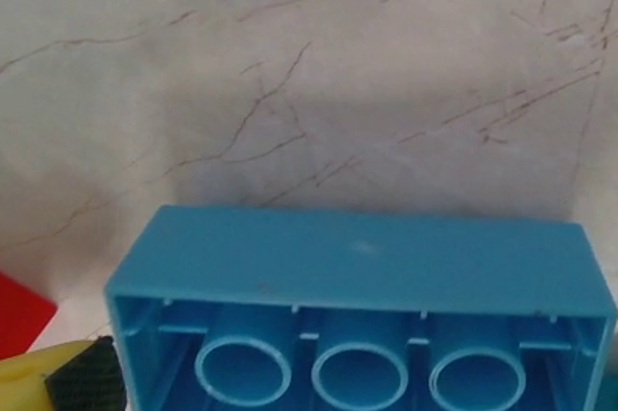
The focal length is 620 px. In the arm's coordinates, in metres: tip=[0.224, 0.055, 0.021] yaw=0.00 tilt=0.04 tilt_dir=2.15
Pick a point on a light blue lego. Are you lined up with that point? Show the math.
Light blue lego: pixel (360, 347)
Spot straight below the gripper: (409, 369)
Offset right in the picture ≈ -0.006 m
Offset up in the picture ≈ 0.013 m
Picture right, in the arm's axes = (cos(yaw), sin(yaw)) = (cos(0.00), sin(0.00)) = (1.000, 0.000)
Picture up, in the arm's axes = (-sin(yaw), cos(yaw)) = (0.000, 1.000)
Move = offset right × picture right + offset up × picture up = -0.006 × (1.000, 0.000) + 0.013 × (0.000, 1.000) = (-0.006, 0.013) m
Target = tip + move = (0.224, 0.055) + (-0.006, 0.013) = (0.218, 0.068) m
Length of the move = √((-0.006)² + 0.013²) = 0.014 m
Lined up (within 0.02 m)? 0.014 < 0.02, so yes
